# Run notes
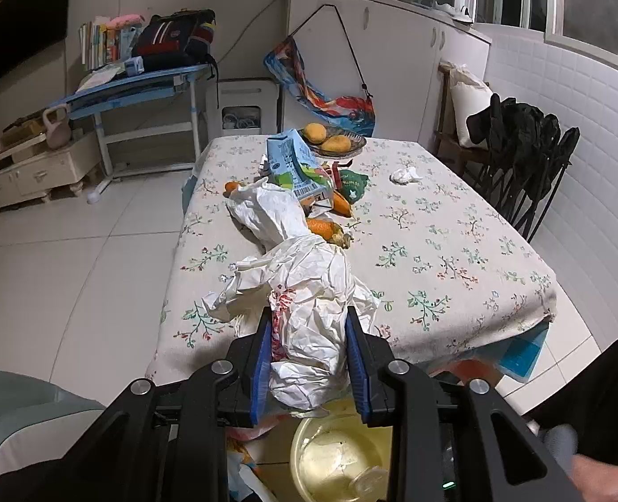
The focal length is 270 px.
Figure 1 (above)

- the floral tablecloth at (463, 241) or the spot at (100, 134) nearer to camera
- The floral tablecloth at (463, 241)
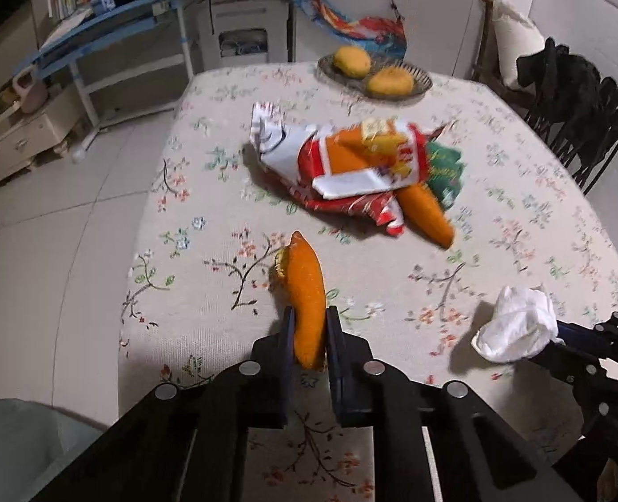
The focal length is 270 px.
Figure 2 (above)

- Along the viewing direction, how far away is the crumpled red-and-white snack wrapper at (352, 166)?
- Approximately 16.1 centimetres
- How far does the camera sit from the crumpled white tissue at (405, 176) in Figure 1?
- Approximately 43.5 centimetres
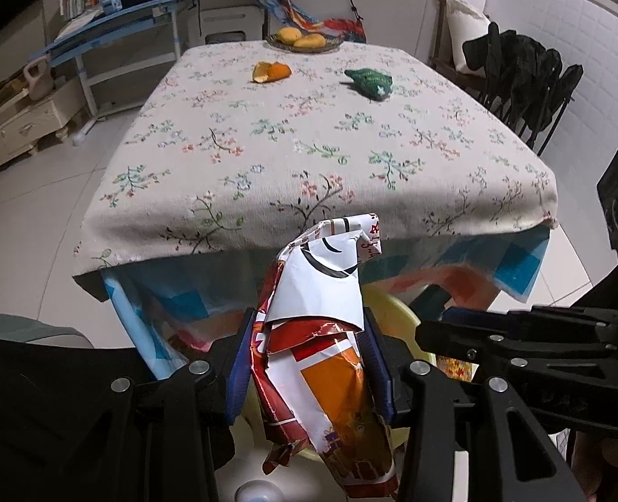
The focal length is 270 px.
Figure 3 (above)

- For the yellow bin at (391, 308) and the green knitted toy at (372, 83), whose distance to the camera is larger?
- The yellow bin
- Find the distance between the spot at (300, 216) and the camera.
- Approximately 18.3 centimetres
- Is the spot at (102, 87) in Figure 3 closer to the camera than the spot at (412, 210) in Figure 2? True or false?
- False
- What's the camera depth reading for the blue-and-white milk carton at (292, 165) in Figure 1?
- Approximately 31.4 centimetres
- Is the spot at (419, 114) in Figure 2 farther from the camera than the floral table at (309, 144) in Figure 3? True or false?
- True
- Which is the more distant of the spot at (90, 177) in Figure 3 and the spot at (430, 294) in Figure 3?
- The spot at (90, 177) in Figure 3
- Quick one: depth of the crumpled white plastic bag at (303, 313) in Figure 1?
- Approximately 9.3 centimetres
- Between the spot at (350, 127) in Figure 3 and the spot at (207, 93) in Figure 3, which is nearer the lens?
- The spot at (350, 127) in Figure 3
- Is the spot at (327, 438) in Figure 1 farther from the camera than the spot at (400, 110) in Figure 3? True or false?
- True
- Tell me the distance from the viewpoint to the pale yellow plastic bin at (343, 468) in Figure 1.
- Approximately 40.1 centimetres
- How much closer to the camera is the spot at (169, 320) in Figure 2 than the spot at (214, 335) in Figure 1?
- 6.8 centimetres
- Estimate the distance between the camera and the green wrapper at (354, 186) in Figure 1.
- Approximately 37.3 centimetres
